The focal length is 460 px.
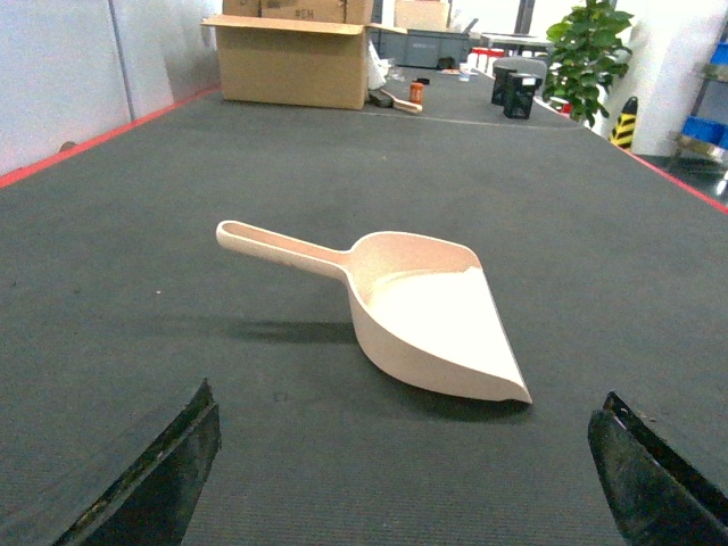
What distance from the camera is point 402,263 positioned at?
21.48 inches

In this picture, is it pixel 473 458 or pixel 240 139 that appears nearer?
pixel 473 458

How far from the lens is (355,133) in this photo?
1.194 meters

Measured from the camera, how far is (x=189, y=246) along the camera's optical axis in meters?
0.596

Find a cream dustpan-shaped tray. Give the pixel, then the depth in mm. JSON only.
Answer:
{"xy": [427, 313], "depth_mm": 488}

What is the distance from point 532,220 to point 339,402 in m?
0.524

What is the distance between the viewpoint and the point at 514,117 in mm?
1560

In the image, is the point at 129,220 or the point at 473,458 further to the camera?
the point at 129,220

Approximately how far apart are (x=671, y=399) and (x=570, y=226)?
0.399 metres

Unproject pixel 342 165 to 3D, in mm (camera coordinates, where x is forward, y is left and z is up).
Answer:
(947, 65, 248)

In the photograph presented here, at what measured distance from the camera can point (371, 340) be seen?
39.6 cm

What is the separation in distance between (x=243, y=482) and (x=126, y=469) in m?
0.266

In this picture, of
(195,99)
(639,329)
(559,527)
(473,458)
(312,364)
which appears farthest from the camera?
(195,99)

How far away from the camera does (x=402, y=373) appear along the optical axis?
38.7 centimetres

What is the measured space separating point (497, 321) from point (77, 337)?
414mm

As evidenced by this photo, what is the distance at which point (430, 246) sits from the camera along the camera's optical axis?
551 mm

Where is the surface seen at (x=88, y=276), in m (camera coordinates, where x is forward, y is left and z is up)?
(0.518, 0.327, 0.009)

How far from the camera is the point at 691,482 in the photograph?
0.240 feet
